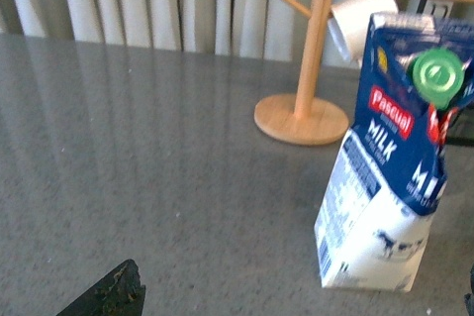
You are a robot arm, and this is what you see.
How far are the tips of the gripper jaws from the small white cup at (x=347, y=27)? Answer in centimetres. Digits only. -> 38.9
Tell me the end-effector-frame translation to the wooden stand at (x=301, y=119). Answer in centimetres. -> 4.2 to the right, then 11.8 down, then 41.3 forward
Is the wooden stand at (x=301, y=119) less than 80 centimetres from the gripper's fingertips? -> yes
